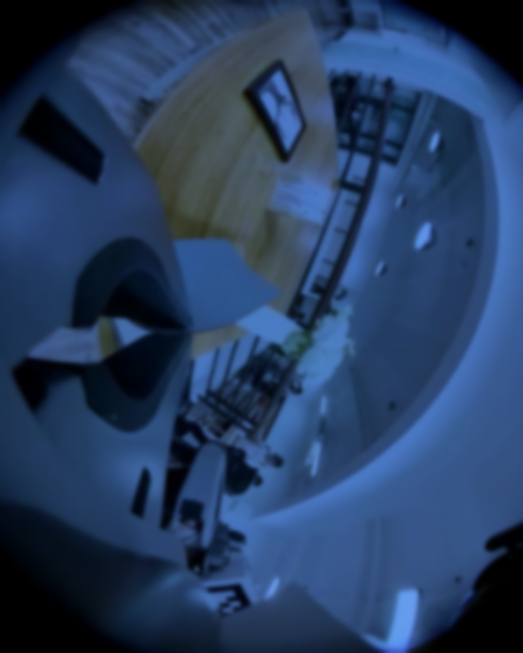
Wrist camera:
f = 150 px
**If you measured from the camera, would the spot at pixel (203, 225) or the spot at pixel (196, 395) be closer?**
spot at pixel (203, 225)

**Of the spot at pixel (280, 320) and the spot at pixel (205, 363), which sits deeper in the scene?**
spot at pixel (205, 363)

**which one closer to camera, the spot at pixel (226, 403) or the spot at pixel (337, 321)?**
spot at pixel (337, 321)

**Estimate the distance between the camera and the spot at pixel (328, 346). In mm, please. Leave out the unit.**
253

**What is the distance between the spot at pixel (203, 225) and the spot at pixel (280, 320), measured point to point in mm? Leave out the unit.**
234

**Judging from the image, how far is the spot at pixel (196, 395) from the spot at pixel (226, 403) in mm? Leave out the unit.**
463

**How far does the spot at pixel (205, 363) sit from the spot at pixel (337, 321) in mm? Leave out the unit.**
1857

